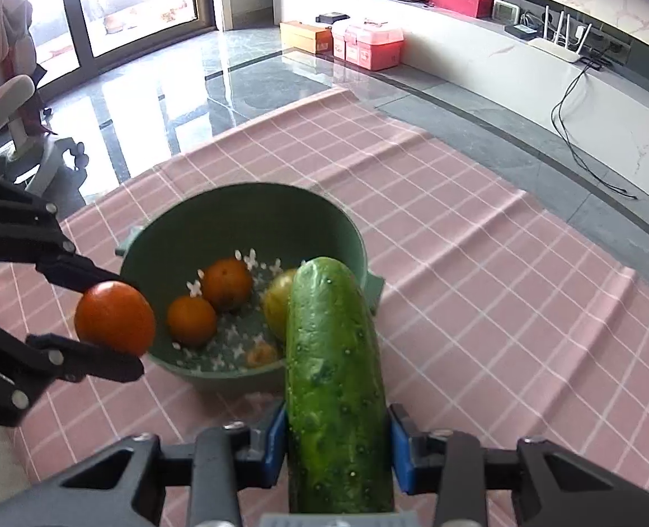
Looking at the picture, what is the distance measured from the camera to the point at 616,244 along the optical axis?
103.0 centimetres

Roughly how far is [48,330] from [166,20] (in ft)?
8.289

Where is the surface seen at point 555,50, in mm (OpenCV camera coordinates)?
(859, -845, 1277)

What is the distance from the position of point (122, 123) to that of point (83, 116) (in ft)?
1.074

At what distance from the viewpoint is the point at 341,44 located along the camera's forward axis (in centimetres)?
177.4

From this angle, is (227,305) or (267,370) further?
(227,305)

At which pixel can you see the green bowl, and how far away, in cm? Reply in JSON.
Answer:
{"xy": [334, 231], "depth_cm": 36.0}

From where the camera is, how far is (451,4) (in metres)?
1.562

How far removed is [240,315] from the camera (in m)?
0.378

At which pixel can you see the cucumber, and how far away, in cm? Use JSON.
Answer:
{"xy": [335, 382], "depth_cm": 12.7}

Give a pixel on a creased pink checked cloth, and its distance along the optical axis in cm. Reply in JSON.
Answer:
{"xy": [541, 298], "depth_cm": 38.9}

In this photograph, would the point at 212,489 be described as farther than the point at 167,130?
No

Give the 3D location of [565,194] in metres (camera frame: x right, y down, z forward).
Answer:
(0.762, -0.239, 1.175)

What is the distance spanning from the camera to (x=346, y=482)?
4.22 inches

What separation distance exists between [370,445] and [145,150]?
1520 mm

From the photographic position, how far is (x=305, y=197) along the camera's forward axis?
1.223 ft

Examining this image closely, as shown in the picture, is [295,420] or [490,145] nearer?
[295,420]

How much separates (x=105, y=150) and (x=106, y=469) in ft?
5.430

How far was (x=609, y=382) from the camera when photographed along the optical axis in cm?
32.1

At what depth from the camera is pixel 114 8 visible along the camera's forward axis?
1.896 m
